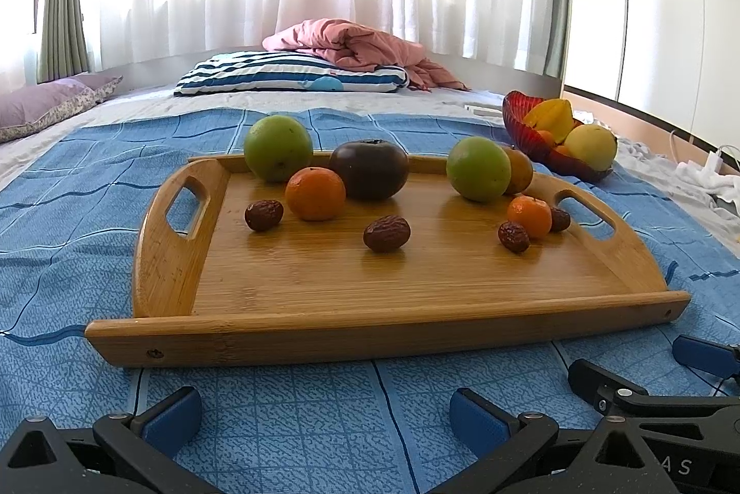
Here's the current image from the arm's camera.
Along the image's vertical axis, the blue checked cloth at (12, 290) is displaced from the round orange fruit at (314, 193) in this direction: down.
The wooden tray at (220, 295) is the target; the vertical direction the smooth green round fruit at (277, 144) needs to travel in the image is down.
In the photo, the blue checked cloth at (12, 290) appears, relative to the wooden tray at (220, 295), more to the left.
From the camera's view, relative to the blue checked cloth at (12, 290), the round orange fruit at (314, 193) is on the right.
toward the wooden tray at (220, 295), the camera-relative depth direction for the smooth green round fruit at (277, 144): closer
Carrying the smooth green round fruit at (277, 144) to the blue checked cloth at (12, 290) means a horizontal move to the left in the frame.
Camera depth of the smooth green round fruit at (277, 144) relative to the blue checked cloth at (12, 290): farther.
